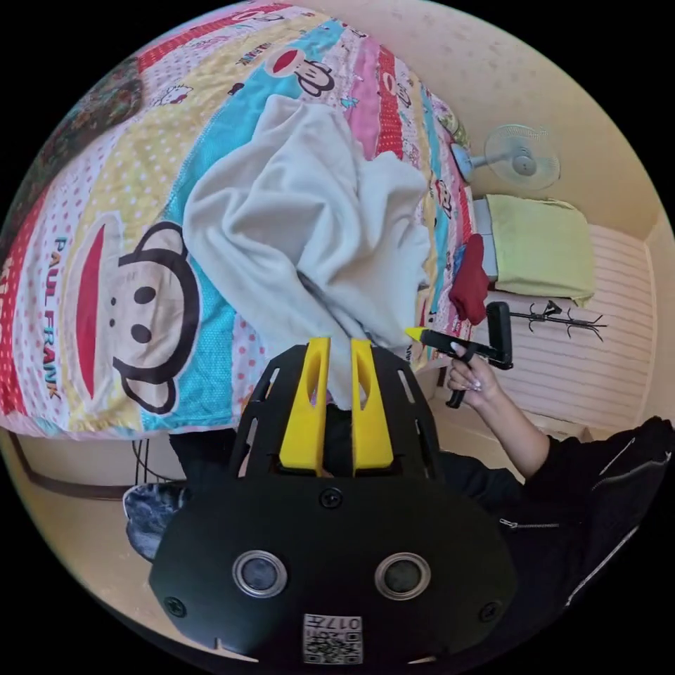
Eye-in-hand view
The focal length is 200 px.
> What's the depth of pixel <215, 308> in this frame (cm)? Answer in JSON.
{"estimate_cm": 21.9}
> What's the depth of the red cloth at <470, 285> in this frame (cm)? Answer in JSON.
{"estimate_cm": 74.1}
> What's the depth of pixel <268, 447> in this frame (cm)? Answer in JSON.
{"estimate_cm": 6.4}
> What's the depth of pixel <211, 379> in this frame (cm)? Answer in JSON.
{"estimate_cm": 22.0}
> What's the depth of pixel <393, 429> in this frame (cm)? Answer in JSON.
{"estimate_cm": 7.2}
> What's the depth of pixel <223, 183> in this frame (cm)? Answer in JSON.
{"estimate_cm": 17.2}
